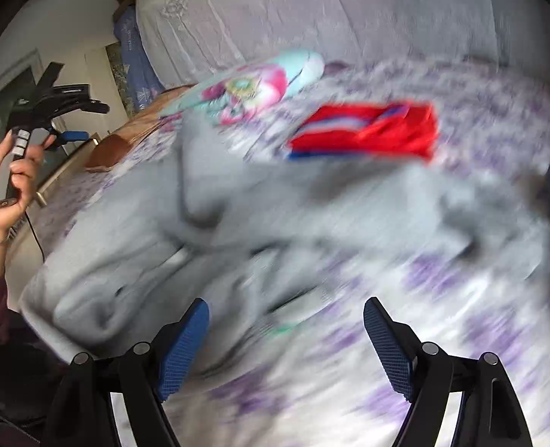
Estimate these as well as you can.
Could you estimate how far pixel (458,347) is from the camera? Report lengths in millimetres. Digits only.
106
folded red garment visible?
Yes.
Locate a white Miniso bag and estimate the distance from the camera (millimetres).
Not in frame.
